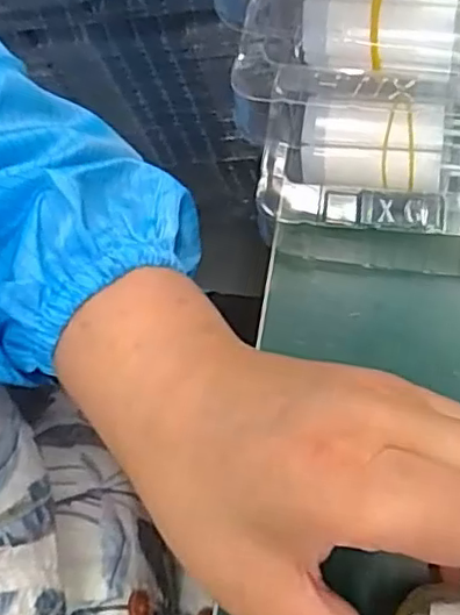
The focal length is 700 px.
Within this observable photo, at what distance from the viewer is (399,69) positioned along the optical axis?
23.7 centimetres

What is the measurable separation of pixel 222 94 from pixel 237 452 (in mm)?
608

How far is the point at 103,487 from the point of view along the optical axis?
0.30 meters

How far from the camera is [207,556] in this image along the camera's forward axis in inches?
8.13

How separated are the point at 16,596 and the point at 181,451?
2.78 inches

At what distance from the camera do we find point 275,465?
18.7cm

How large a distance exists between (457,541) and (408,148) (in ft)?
0.46

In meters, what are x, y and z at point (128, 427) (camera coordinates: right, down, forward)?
(-0.029, 0.035, 0.229)

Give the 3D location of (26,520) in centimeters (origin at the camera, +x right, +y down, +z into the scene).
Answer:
(-6.4, 6.8, 25.4)

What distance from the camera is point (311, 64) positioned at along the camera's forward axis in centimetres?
24.8

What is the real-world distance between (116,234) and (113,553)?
0.12 m

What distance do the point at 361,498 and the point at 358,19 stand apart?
16.1 centimetres

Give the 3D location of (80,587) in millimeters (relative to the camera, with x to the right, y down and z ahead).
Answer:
(-51, 99, 281)

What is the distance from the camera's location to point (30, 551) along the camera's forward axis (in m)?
0.25

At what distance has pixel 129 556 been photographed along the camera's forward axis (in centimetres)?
29.8

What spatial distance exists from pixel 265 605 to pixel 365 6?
0.624 ft

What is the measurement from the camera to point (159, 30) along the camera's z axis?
2.124ft

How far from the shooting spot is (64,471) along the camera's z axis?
0.30m
